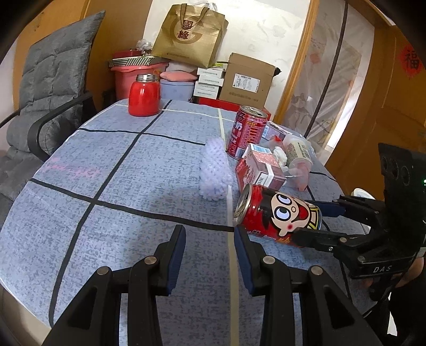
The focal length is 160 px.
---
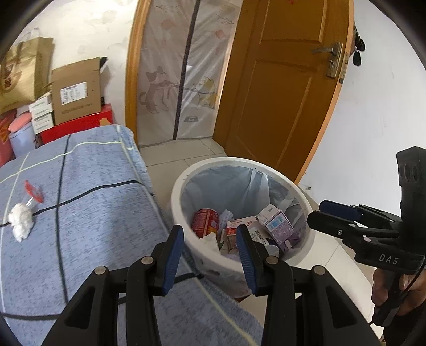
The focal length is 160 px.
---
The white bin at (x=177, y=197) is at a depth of 0.228 m.
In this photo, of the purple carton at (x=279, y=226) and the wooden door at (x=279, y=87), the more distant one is the wooden door.
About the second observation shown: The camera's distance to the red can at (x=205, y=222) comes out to 0.287 m.
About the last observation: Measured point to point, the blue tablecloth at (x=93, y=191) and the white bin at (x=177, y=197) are 0.131 m apart.
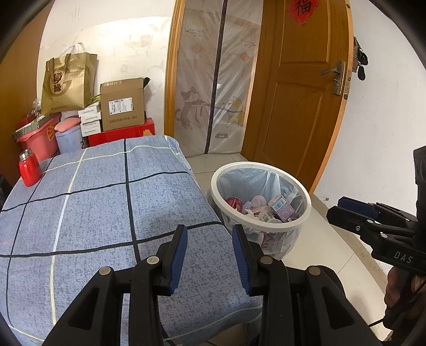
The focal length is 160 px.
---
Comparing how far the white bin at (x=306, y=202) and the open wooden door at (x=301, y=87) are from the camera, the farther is the open wooden door.
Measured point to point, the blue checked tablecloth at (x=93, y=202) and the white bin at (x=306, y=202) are 0.461 m apart.
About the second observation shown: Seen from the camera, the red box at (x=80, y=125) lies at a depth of 0.525 m.
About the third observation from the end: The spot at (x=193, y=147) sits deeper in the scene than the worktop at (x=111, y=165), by 0.071 m.
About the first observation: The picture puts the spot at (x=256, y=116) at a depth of 0.223 m.
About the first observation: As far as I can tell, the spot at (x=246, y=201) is 0.145 m from the camera.
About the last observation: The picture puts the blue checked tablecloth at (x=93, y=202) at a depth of 0.267 m.
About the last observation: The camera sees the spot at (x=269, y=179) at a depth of 0.454 m.
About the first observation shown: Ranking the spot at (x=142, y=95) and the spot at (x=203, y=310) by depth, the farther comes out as the spot at (x=142, y=95).
